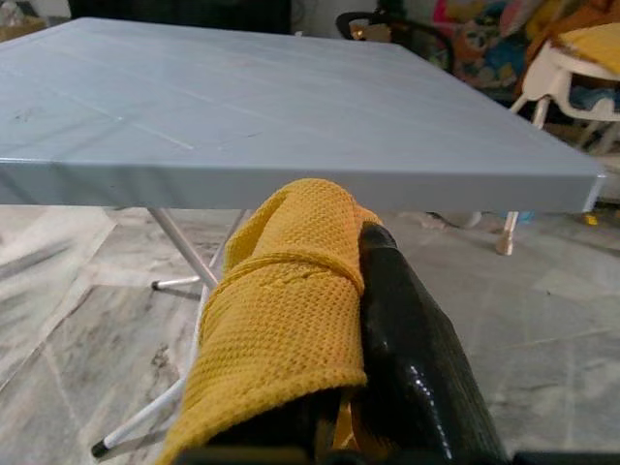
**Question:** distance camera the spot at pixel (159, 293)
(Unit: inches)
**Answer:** Around 50.5in.

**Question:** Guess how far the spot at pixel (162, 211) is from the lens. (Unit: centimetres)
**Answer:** About 61.3cm from the camera.

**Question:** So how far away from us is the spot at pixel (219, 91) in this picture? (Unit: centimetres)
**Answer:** Roughly 53.0cm.

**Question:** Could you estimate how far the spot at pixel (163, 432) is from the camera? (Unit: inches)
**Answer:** 35.7in from the camera.

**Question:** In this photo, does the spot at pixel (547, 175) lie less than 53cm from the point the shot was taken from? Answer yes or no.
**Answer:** Yes

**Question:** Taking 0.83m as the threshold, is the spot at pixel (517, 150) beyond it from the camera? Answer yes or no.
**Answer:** No

